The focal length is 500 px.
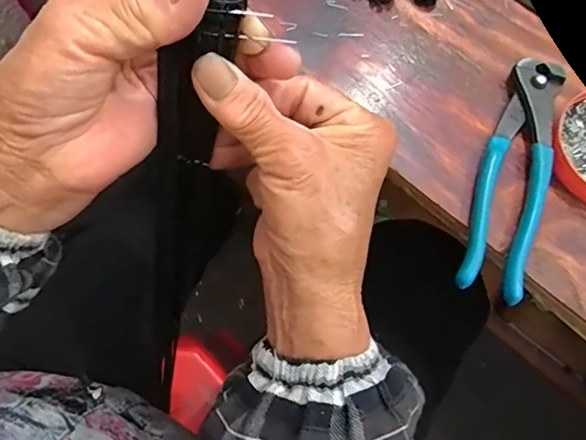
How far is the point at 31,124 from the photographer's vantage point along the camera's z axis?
0.640 feet

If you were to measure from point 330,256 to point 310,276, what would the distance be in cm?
1.3

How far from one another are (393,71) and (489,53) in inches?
2.76

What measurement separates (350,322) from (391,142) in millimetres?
86

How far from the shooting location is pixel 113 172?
0.741ft

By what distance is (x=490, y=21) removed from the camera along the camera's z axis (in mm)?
361

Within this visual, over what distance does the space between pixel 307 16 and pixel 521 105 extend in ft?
0.526

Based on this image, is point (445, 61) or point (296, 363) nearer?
point (296, 363)

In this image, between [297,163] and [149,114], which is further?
[149,114]

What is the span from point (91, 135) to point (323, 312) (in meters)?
0.126

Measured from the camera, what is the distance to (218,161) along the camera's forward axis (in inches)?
10.04

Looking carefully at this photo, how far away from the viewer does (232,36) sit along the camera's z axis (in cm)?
20.8

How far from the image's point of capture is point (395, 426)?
0.218m

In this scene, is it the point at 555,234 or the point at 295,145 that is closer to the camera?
the point at 295,145

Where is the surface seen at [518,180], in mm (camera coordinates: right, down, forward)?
(144, -25, 320)

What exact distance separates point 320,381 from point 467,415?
934 mm

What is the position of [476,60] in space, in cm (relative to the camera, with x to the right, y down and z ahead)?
(12.8, -11.1, 35.0)

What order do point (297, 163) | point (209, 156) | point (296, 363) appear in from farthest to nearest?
1. point (209, 156)
2. point (296, 363)
3. point (297, 163)

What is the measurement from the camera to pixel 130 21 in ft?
0.612

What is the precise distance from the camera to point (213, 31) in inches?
8.03

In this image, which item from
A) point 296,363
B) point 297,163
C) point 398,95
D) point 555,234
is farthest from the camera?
point 398,95

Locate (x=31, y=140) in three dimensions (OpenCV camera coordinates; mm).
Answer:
(-104, -31, 199)

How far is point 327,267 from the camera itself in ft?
0.712
